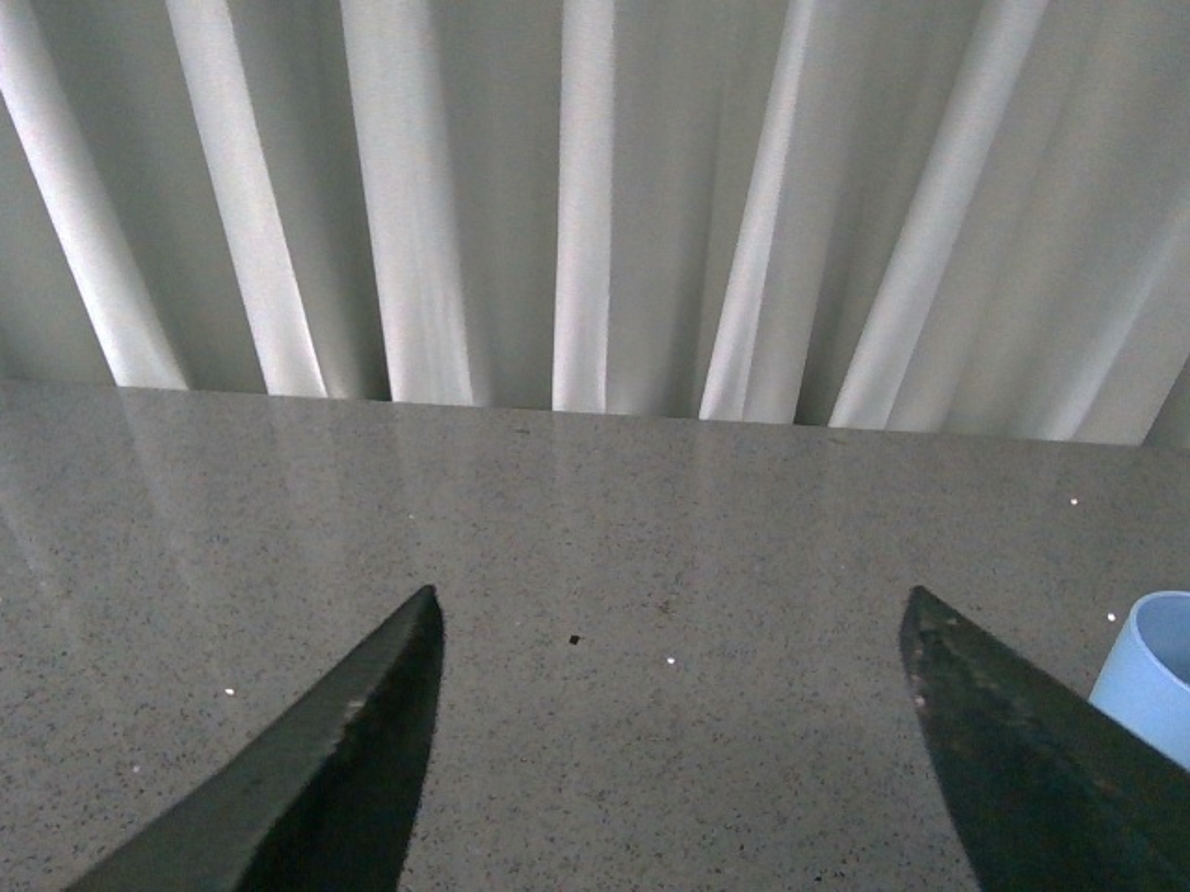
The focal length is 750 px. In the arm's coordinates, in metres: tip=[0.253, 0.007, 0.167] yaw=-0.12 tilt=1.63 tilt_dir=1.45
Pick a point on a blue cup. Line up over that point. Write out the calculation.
Blue cup: at (1142, 688)
Spot straight below the gripper: below the image
Gap right in the image: about 0.238 m
Gap up in the image: about 0.162 m
Image right, in the arm's axes = (cos(yaw), sin(yaw)) = (cos(-0.12), sin(-0.12)) = (0.993, -0.120)
Image up, in the arm's axes = (-sin(yaw), cos(yaw)) = (0.120, 0.993)
Move = gap right * image right + gap up * image up = 0.238 * (0.993, -0.120) + 0.162 * (0.120, 0.993) = (0.256, 0.132) m
Goal = tip + move = (0.253, 0.007) + (0.256, 0.132) = (0.509, 0.139) m
Length of the move = sqrt(0.256^2 + 0.132^2) = 0.288 m
Lined up before moving (within 0.02 m)? 0.288 >= 0.02, so no
